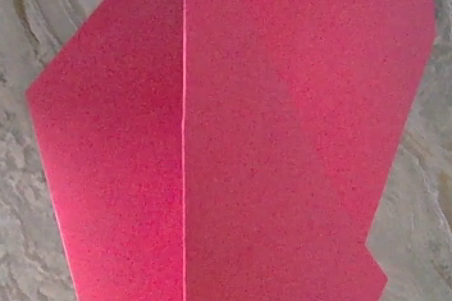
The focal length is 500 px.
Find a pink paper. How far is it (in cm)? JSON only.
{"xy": [288, 60], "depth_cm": 10.9}
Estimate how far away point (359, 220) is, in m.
0.132
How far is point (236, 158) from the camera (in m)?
0.094
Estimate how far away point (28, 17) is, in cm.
12.9
